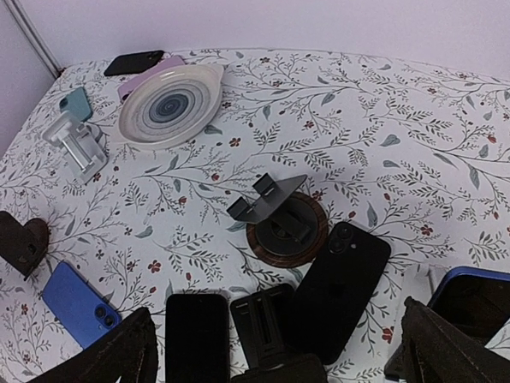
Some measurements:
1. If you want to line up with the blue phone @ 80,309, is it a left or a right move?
left
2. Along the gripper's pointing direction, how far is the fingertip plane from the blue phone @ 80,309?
around 128 mm
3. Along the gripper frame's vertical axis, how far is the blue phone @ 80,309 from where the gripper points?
193 mm down
